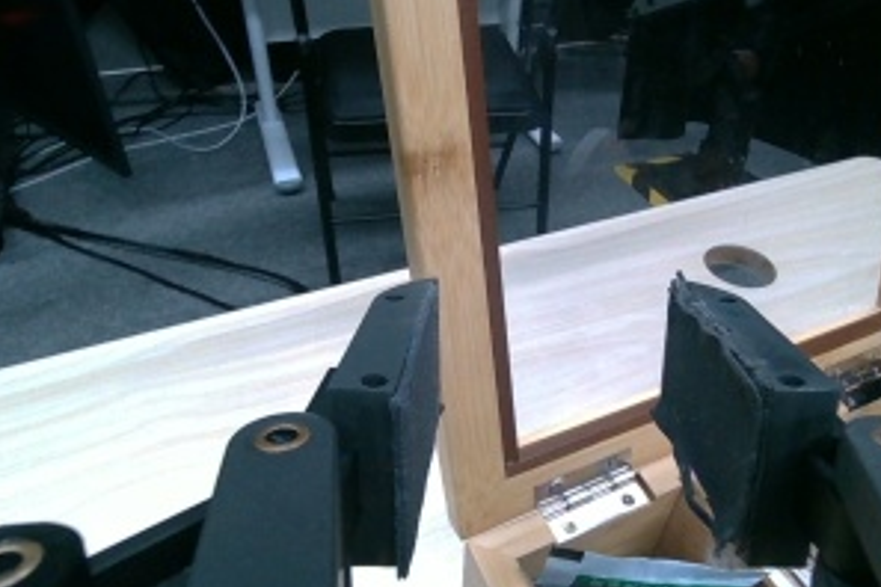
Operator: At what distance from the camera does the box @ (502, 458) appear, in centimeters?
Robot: 20.3 centimeters.
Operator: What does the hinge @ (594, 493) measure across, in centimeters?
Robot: 1.8 centimeters.
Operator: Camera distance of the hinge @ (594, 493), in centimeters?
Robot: 21.9 centimeters.
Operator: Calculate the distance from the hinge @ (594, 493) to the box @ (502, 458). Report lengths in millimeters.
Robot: 39 millimeters.
